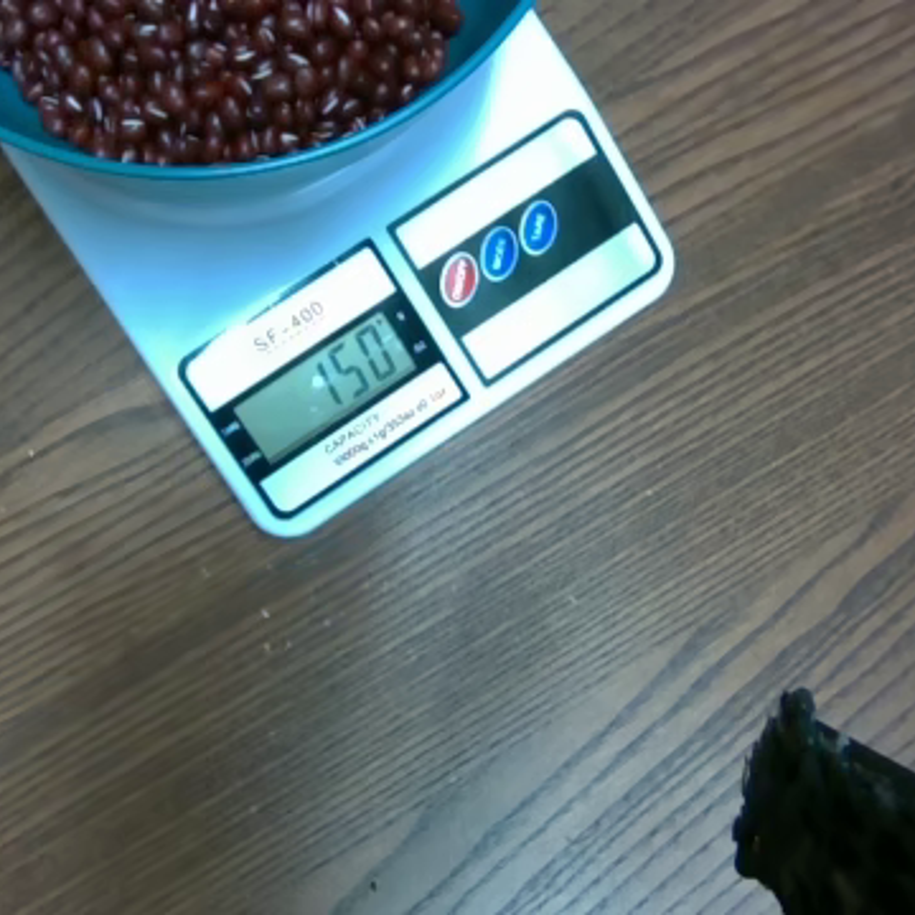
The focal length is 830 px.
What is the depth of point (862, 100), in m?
0.275
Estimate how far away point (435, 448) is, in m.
0.265
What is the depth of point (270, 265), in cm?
23.9
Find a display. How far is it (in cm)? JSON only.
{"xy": [359, 364], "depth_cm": 24.8}
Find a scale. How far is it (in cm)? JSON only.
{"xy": [344, 308], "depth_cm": 24.3}
